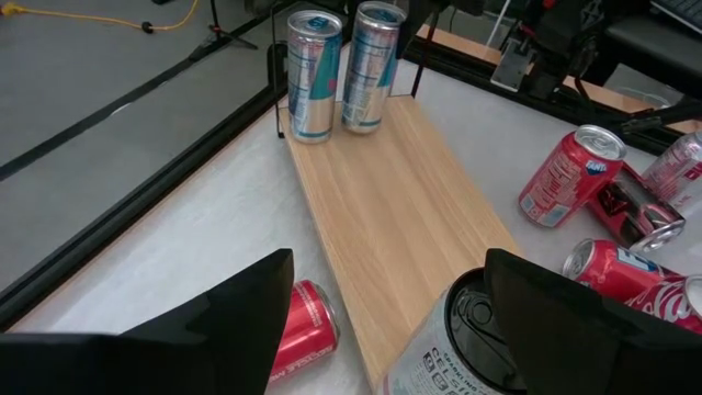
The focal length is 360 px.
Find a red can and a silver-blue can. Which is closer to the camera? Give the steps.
Red can: at (584, 162), depth ~ 36.9 cm
Silver-blue can: at (313, 25), depth ~ 33.5 cm
Comparison: 33.5 < 36.9
Closer: silver-blue can
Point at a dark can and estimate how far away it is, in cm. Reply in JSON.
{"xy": [642, 221], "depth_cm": 40.9}
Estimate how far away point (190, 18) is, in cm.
238.0
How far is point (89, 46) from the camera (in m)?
2.036
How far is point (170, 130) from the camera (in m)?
1.697
